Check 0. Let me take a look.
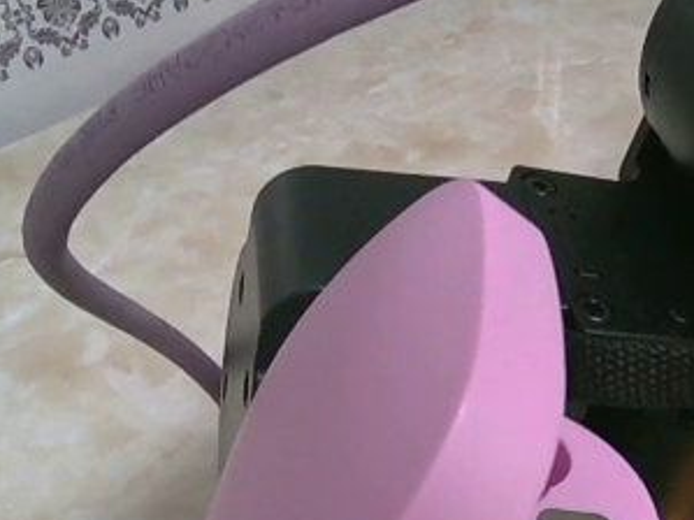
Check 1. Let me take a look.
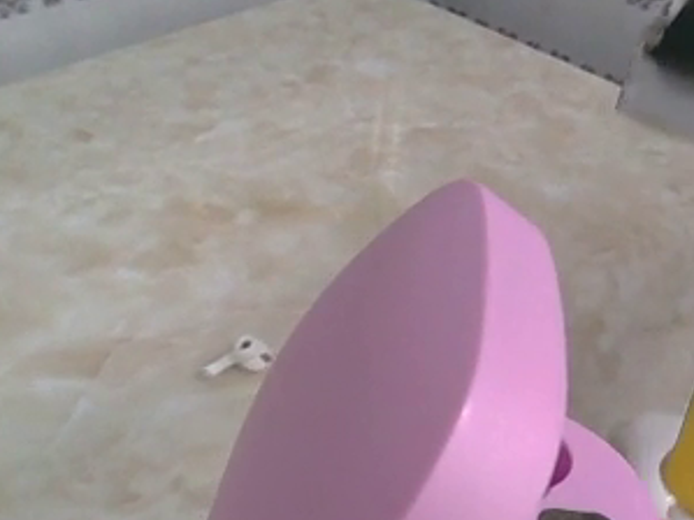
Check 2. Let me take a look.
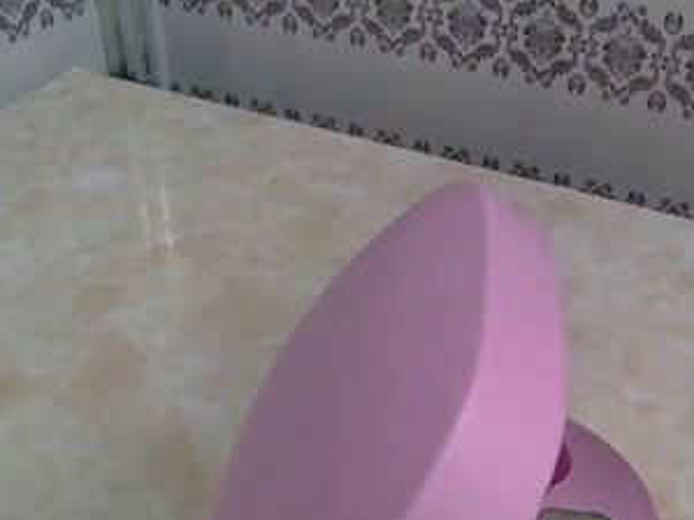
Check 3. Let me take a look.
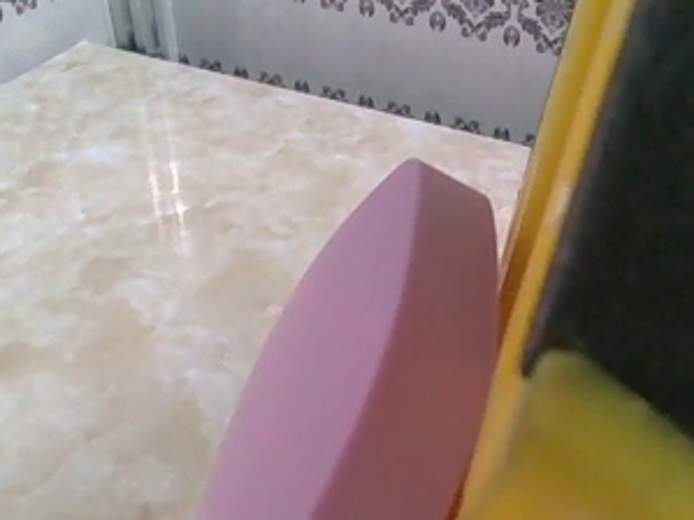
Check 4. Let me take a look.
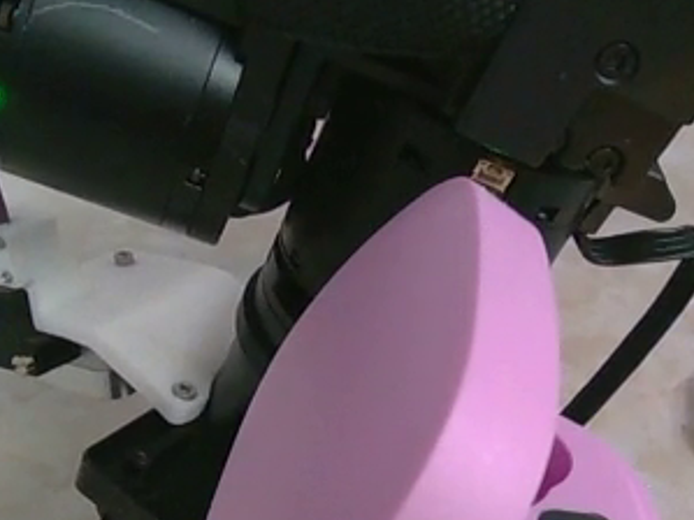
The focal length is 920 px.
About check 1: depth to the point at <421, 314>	7.4 cm
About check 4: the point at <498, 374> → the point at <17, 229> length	20.5 cm
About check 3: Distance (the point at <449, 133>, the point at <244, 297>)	23.0 cm
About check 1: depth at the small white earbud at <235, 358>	43.7 cm
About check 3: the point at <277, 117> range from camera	67.4 cm
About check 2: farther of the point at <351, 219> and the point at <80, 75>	The point at <80, 75>
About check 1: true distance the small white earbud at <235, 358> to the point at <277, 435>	35.5 cm
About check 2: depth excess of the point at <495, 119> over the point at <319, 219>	12.5 cm
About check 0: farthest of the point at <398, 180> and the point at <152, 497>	The point at <152, 497>
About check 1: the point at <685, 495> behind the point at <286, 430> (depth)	14.1 cm
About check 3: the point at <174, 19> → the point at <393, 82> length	20.8 cm
